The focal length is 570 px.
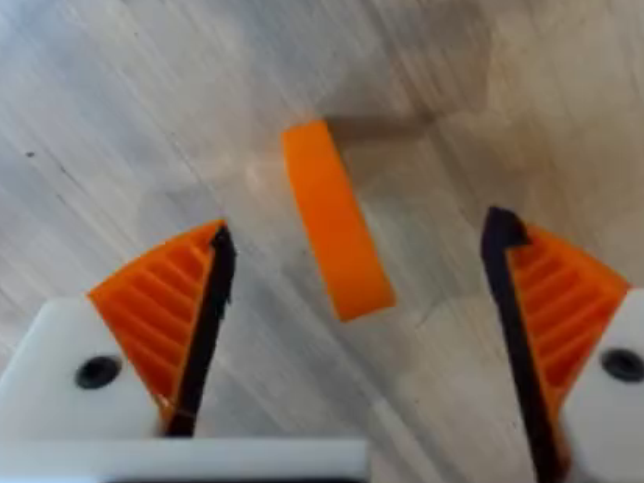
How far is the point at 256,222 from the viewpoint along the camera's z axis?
273 mm

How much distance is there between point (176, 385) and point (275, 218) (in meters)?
0.128

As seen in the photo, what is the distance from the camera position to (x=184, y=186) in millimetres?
261

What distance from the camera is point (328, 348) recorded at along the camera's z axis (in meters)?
0.309

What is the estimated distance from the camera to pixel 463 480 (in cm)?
36.7

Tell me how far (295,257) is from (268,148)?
5.7 centimetres

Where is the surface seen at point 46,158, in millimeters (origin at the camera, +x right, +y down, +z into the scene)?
(-117, -36, 248)

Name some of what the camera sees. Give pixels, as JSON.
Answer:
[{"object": "small orange ribbed plastic wedge", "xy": [336, 218]}]

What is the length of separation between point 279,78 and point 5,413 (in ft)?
0.539

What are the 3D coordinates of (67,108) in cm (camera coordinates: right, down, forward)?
(-10.5, -5.6, 24.1)

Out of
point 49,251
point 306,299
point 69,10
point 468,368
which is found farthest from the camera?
point 468,368

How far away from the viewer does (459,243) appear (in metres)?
0.293

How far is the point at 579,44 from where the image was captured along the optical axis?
0.845 ft

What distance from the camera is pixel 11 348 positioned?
0.284 m

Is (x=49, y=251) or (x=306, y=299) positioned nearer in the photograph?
(x=49, y=251)

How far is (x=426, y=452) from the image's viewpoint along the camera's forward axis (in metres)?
0.353

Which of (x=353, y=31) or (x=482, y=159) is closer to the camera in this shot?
(x=353, y=31)
